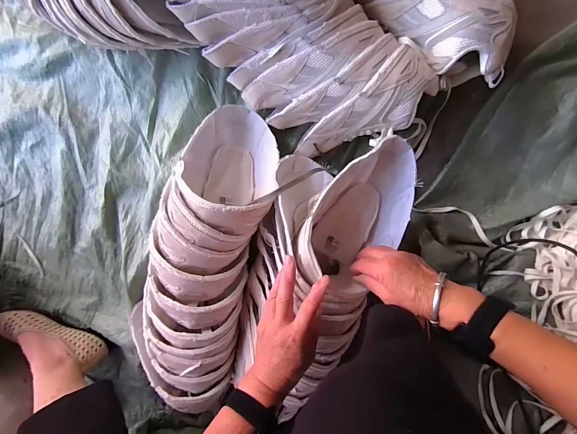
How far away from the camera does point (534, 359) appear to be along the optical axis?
269mm

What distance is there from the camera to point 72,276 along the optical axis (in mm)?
621

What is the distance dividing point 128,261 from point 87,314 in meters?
0.177

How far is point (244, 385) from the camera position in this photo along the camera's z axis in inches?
14.22

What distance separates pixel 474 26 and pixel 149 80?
1.754 ft

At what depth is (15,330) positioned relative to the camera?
576 millimetres

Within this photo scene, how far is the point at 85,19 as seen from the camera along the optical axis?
1.446 ft

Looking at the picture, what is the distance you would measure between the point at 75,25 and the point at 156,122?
17.7cm

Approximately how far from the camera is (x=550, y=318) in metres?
0.502

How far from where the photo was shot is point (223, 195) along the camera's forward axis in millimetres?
487

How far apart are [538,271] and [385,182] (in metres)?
0.325

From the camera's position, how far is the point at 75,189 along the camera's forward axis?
0.599m

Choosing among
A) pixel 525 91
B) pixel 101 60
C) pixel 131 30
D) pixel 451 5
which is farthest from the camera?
pixel 101 60

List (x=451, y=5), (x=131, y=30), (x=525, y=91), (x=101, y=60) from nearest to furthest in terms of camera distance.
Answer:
(x=451, y=5) < (x=131, y=30) < (x=525, y=91) < (x=101, y=60)

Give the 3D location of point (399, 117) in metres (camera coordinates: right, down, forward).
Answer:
(0.161, -0.144, 0.426)

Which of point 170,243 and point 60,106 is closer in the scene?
point 170,243

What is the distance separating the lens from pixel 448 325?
319mm

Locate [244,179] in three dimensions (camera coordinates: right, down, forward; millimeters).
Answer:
(-75, -64, 499)

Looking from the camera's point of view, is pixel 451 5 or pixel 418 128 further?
pixel 418 128

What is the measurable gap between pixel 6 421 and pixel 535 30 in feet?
3.823

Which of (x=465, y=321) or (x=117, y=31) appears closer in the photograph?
(x=465, y=321)

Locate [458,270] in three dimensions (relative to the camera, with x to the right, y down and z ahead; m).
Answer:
(0.295, 0.093, 0.510)

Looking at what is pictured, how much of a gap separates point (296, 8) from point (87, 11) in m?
0.311
